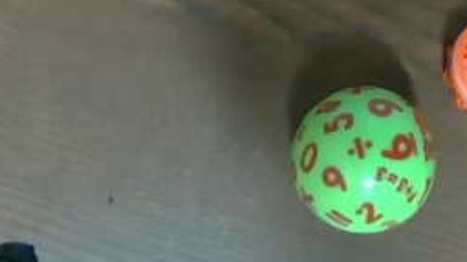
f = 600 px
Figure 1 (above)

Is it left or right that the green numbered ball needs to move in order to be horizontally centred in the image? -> left
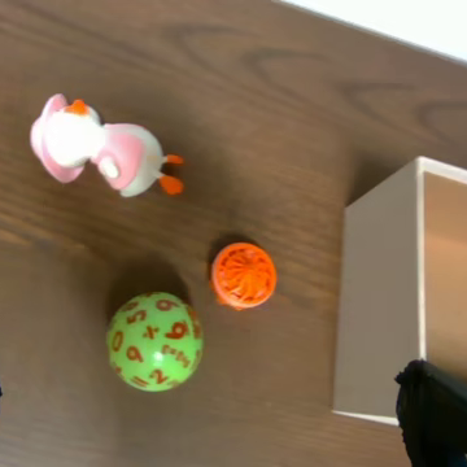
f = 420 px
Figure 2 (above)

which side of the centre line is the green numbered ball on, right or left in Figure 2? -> left
